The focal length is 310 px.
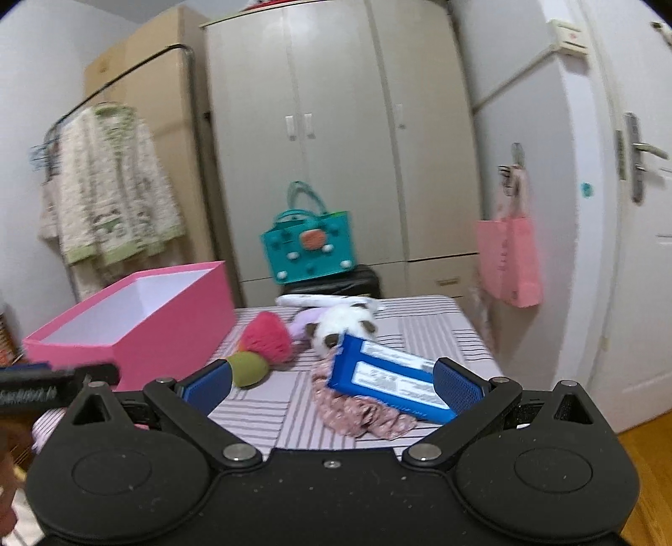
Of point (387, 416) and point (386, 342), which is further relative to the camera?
point (386, 342)

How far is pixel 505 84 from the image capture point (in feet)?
2.458

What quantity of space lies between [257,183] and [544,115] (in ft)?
3.460

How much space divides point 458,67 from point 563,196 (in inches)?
32.12

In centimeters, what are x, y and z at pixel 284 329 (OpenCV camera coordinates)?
(-5.6, 4.5, 37.4)

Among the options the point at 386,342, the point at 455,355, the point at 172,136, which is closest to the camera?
the point at 455,355

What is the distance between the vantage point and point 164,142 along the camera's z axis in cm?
120.6

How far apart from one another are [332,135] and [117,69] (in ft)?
4.566

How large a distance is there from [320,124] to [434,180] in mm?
511

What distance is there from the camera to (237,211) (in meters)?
1.223

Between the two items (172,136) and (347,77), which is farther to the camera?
(172,136)

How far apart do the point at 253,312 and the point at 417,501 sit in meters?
0.550

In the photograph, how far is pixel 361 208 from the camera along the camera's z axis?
1.217 meters

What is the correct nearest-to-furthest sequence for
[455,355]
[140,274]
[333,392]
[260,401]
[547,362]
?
[333,392], [260,401], [455,355], [140,274], [547,362]

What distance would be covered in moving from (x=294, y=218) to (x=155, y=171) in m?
0.662

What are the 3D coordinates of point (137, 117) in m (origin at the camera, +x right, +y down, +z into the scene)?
(-0.848, -0.765, 1.014)

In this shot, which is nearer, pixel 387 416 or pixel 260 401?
pixel 387 416

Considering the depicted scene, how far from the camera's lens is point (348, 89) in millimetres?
1050

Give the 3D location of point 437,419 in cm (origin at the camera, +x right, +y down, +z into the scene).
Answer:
(9.4, 11.3, 25.0)

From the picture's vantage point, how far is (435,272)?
1.304 metres

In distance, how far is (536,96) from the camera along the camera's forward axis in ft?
1.959

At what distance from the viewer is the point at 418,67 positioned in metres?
1.004

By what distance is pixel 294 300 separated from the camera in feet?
1.543
